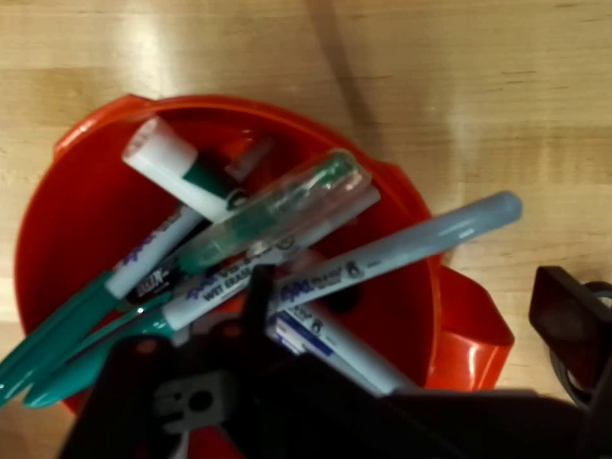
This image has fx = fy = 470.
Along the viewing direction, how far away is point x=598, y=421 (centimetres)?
7.5 cm
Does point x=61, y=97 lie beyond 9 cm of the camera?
Yes
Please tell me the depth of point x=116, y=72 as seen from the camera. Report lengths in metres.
0.210 m
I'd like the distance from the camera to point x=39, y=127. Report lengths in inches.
8.8 in
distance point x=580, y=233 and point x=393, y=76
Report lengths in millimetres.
109 mm
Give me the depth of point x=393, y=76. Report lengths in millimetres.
195 mm
